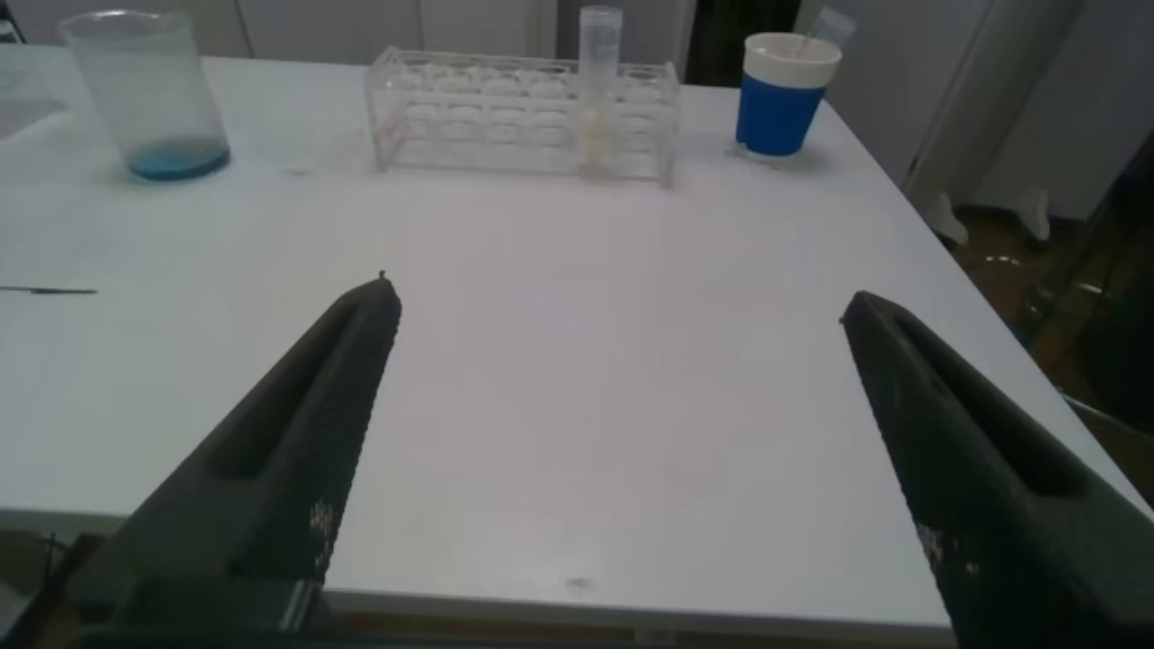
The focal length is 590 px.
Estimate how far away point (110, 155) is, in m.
0.475
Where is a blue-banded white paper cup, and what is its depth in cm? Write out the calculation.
Position in the image: (790, 60)
Edges: (742, 93), (819, 100)
Apparent size = √((819 − 742)² + (100 − 93)²) = 77 px
Real size ≈ 6.2 cm
Distance from the camera = focal length × real size / apparent size = 590 × 6.2 / 77 = 47.5 cm
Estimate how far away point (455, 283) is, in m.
0.367
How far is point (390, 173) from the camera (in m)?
0.472
